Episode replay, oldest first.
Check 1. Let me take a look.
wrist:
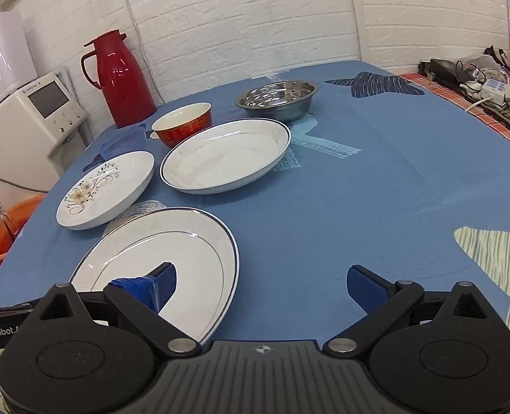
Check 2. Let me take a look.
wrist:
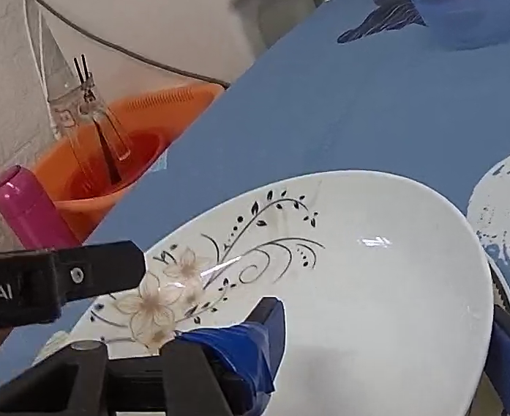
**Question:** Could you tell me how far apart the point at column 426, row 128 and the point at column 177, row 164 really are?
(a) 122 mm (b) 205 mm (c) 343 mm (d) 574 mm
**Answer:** (b)

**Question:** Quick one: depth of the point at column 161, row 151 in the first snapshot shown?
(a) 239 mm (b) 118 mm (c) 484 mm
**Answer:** (c)

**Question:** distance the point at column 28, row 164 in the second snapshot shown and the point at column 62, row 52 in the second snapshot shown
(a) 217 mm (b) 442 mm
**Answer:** (a)

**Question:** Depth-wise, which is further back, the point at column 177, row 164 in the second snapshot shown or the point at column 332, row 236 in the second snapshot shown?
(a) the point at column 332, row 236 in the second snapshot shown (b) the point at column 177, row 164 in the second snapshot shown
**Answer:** (b)

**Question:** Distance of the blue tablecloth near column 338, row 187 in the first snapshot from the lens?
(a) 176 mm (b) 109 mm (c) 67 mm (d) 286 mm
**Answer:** (d)

